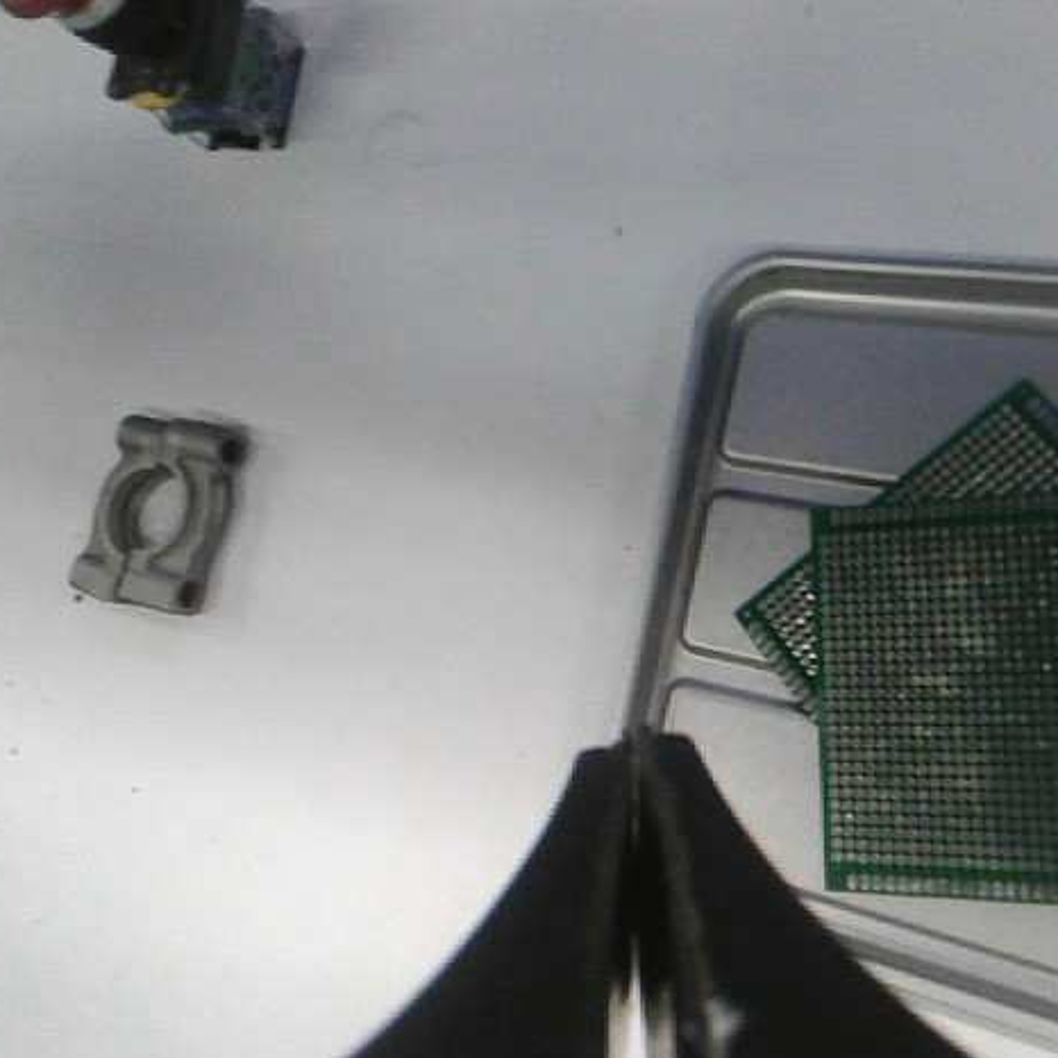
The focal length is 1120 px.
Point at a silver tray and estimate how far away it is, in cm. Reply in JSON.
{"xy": [841, 368], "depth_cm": 25.3}
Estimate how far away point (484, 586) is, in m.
0.281
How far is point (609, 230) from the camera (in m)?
0.286
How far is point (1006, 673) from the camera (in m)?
0.228
